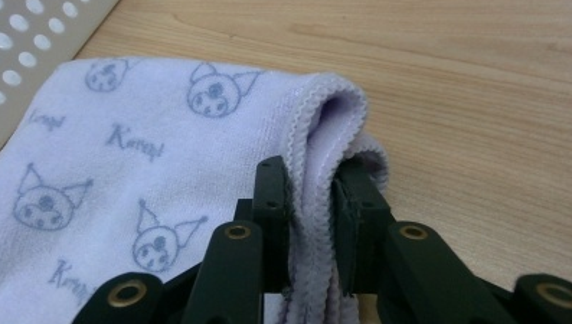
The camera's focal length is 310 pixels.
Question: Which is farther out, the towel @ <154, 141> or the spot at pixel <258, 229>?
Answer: The towel @ <154, 141>.

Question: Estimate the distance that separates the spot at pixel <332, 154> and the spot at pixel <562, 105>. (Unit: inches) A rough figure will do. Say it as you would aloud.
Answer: Four inches.

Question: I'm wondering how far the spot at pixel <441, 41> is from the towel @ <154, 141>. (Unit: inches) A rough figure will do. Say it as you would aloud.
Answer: Five inches.

